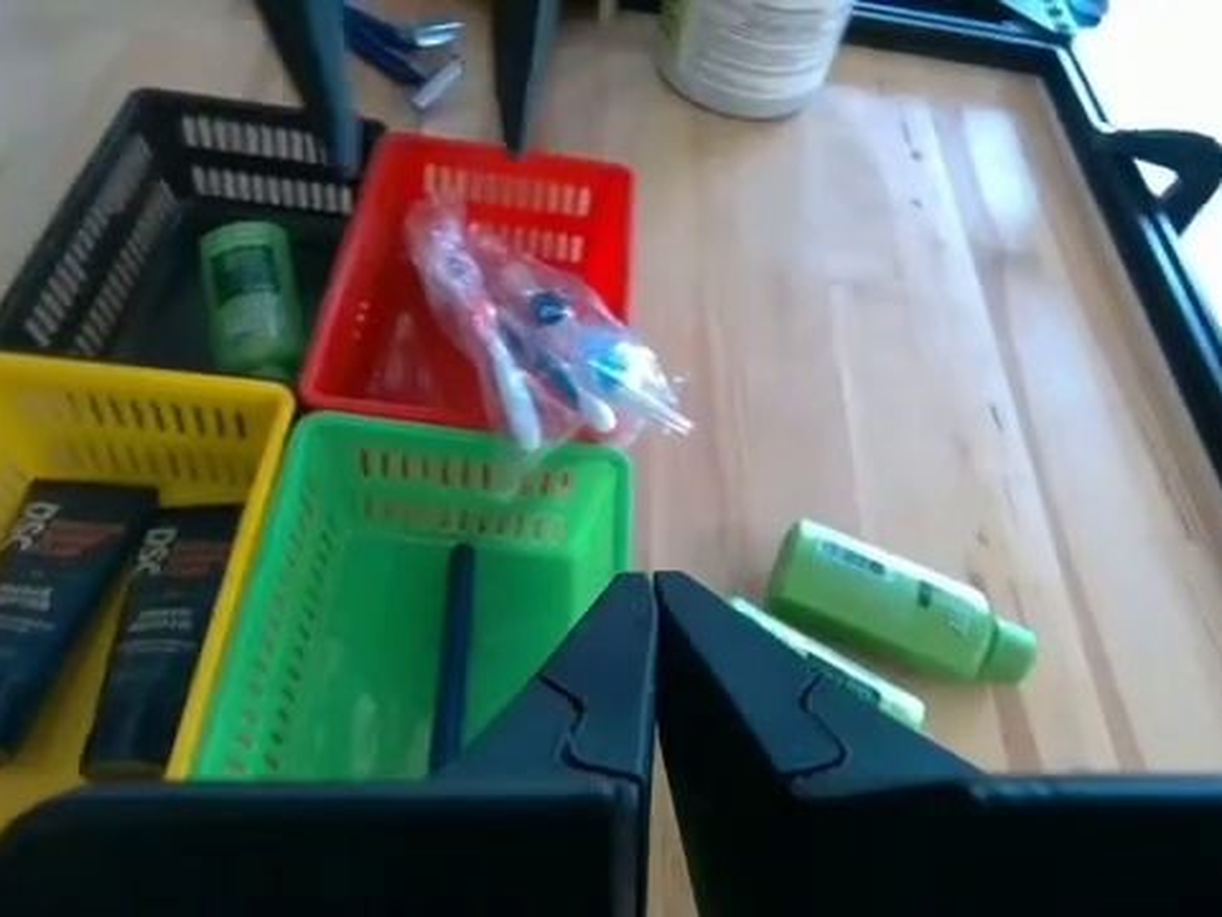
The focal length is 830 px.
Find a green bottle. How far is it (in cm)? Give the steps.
Position in the image: (854, 594)
Endpoints: (777, 563), (1030, 664)
Span in pixels = sqrt((1030 - 777)^2 + (664 - 563)^2) = 272 px
Real span ≈ 9.8 cm
Depth = focal length * real span / span in pixels = 830 * 9.8 / 272 = 29.9 cm
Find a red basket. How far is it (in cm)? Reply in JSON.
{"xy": [553, 199], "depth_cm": 38.1}
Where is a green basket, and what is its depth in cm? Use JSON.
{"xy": [395, 487], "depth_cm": 29.9}
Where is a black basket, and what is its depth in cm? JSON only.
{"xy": [207, 161], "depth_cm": 38.2}
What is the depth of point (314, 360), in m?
0.29
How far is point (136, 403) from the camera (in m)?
0.28
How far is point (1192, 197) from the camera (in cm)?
50.2
